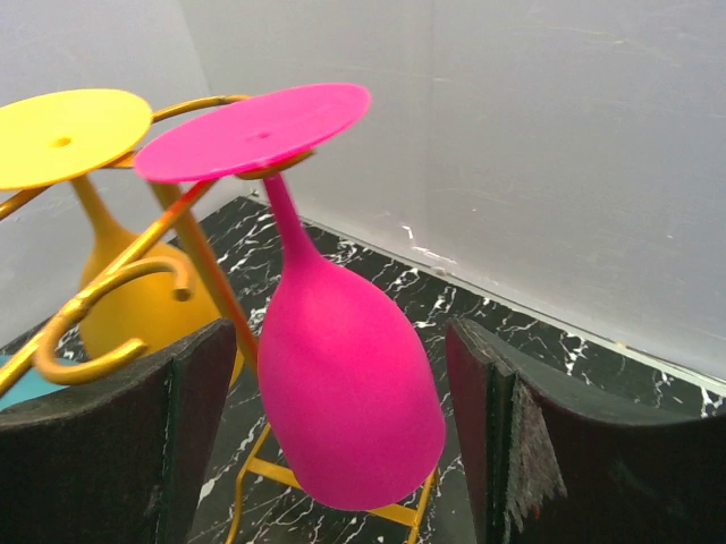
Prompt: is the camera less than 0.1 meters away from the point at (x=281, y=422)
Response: no

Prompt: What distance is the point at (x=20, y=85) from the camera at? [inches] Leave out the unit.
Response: 21

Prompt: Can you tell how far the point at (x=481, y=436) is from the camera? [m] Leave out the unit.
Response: 0.11

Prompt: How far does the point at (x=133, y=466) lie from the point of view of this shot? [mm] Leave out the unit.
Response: 80

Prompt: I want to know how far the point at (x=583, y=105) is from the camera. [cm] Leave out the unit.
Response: 38

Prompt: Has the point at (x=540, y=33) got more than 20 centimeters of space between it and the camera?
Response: yes

